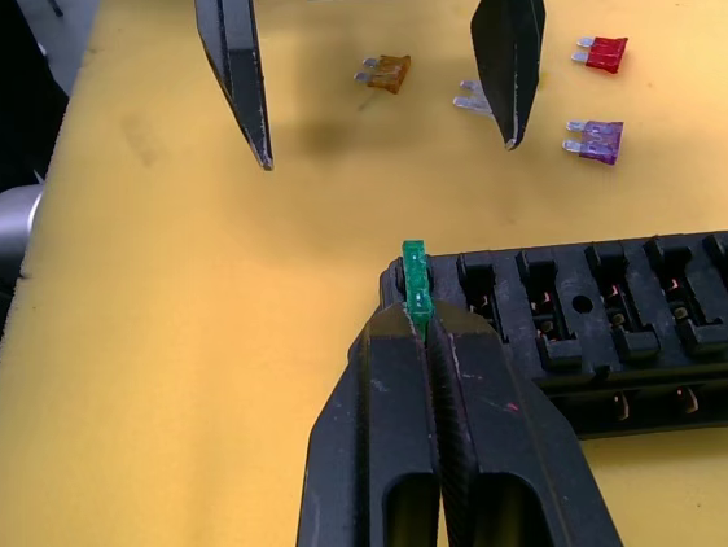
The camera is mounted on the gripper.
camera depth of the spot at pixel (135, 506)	12 cm
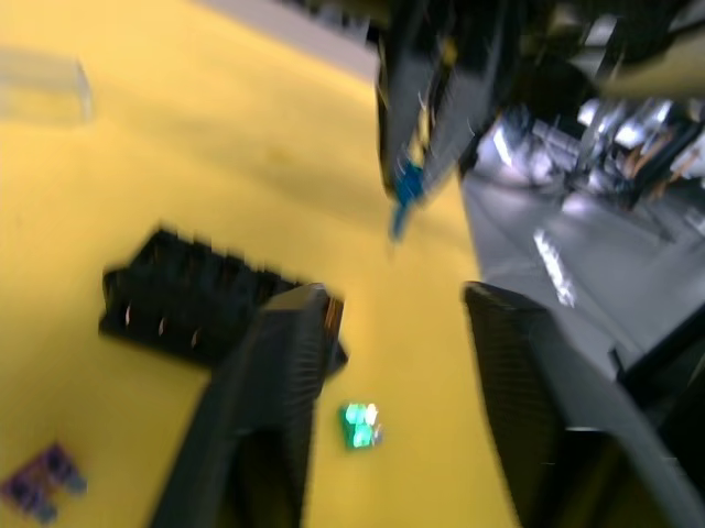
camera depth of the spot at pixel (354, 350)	21 cm
